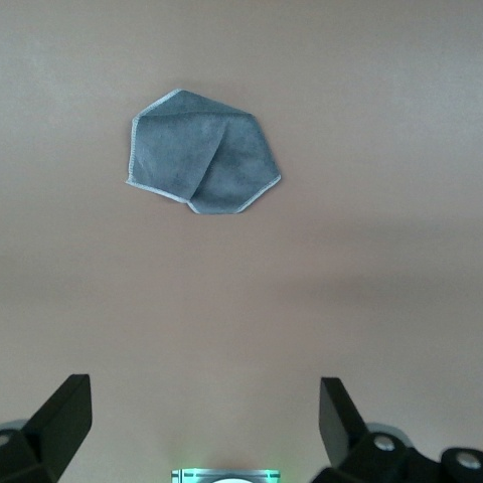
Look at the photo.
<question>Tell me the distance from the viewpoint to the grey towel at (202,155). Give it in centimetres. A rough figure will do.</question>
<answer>54 centimetres.</answer>
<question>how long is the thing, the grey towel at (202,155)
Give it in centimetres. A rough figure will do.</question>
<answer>21 centimetres.</answer>
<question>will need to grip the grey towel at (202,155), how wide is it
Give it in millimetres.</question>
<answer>144 millimetres.</answer>
